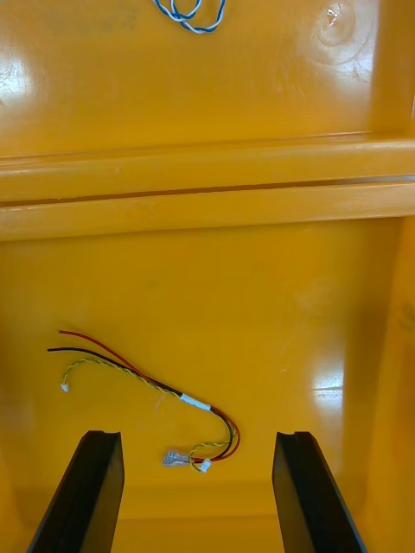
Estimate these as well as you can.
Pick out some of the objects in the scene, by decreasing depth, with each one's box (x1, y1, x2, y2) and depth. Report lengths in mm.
1. red black wire harness: [48, 330, 240, 472], 273 mm
2. blue white twisted wire: [154, 0, 226, 34], 177 mm

